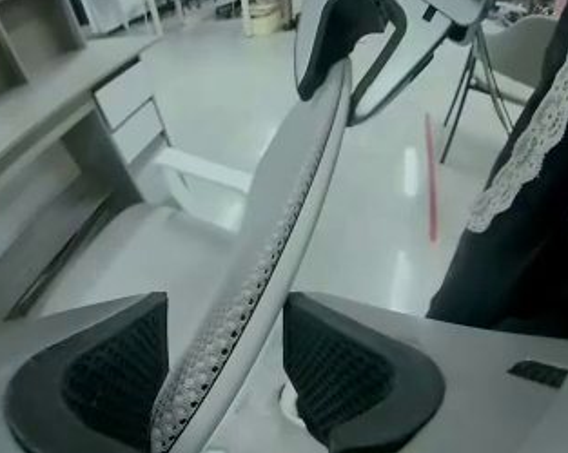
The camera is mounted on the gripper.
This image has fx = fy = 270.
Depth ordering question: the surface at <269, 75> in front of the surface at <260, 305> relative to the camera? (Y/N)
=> N
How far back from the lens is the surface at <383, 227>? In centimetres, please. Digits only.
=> 110.0
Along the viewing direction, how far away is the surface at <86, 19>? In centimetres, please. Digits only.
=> 239.0
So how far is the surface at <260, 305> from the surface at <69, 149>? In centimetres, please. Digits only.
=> 109.4
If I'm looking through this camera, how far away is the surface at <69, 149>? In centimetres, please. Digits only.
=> 79.7
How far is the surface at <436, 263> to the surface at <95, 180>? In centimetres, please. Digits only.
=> 130.5
